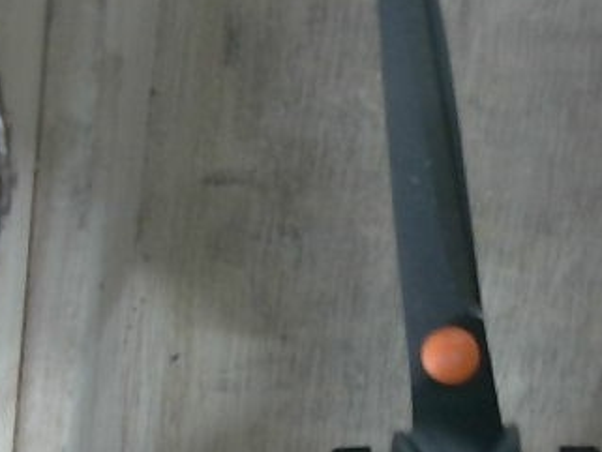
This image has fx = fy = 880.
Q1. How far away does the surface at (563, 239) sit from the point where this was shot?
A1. 19.3 cm from the camera.

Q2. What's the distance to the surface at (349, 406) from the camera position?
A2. Around 20.1 cm.

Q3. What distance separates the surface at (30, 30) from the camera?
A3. I'd estimate 15.1 cm.

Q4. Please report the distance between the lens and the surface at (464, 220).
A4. Estimated at 14.5 cm.

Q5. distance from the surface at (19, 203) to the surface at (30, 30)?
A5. About 2.9 cm, straight-line.

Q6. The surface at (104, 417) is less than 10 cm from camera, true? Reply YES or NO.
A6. NO.

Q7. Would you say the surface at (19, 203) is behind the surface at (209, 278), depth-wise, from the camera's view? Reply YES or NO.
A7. NO.

